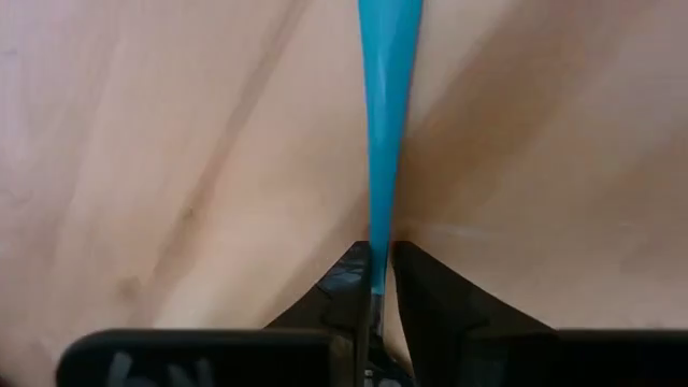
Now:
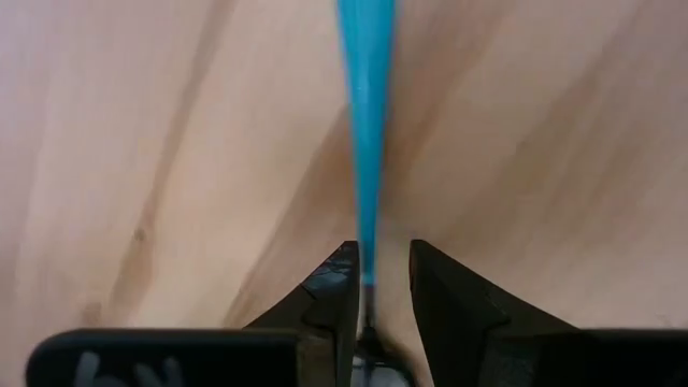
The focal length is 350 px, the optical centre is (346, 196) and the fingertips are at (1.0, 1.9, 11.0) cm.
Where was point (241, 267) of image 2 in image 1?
[288, 257]
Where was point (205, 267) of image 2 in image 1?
[251, 254]
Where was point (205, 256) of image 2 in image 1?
[253, 243]
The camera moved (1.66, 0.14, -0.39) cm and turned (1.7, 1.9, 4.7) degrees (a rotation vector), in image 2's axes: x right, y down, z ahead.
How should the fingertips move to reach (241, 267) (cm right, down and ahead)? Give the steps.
In image 1: (288, 257)
Lens distortion: small
Corrected for the turn = (288, 257) rotated by (-1.7, -1.9, -4.7) degrees = (281, 273)
Disparity in x = 281 - 241 = 40 px
Pixels from centre = 281 - 346 = -65 px
Depth = (focal length × move right - pixels from centre × move ahead) / disparity = (350 × 1.66 - (-65) × (-0.39)) / 40 = (581 - 25.35) / 40 = 555.65 / 40 = 13.9 cm
Right of the camera = (x - centre x) × depth / focal length = (241 - 346) × 13.9 / 350 = -4.2 cm
Down from the camera = (y - centre y) × depth / focal length = (267 - 196) × 13.9 / 350 = 2.8 cm
Offset = (right, down, depth) - fingertips = (-4.2, 2.8, 13.9) - (1.0, 1.9, 11.0) = (-5.2, 0.9, 2.9) cm
Would the fingertips close on that exact spot? no
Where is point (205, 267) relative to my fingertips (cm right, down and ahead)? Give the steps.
In image 1: (251, 254)
Lens distortion: small
Corrected for the turn = (251, 254) rotated by (-1.7, -1.9, -4.7) degrees = (243, 274)
Disparity in x = 243 - 205 = 38 px
Pixels from centre = 243 - 346 = -103 px
Depth = (focal length × move right - pixels from centre × move ahead) / disparity = (350 × 1.66 - (-103) × (-0.39)) / 38 = (581 - 40.17) / 38 = 540.83 / 38 = 14.2 cm
Right of the camera = (x - centre x) × depth / focal length = (205 - 346) × 14.2 / 350 = -5.7 cm
Down from the camera = (y - centre y) × depth / focal length = (267 - 196) × 14.2 / 350 = 2.9 cm
Offset = (right, down, depth) - fingertips = (-5.7, 2.9, 14.2) - (1.0, 1.9, 11.0) = (-6.7, 1.0, 3.2) cm
Would the fingertips close on that exact spot? no
